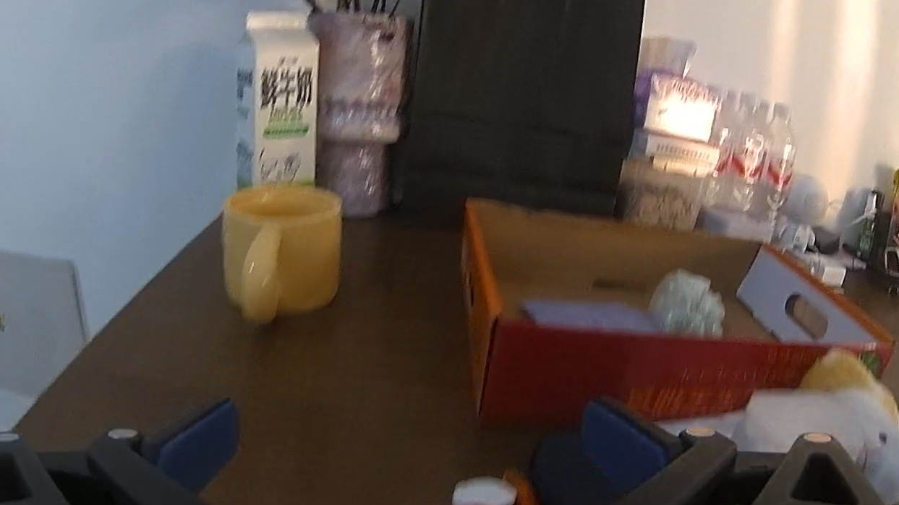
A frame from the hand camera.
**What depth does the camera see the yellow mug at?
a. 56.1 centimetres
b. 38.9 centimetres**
b

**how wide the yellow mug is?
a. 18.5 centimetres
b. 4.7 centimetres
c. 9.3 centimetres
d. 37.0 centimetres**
c

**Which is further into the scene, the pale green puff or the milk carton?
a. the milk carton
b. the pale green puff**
a

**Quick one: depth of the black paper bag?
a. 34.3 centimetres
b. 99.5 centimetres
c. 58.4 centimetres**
c

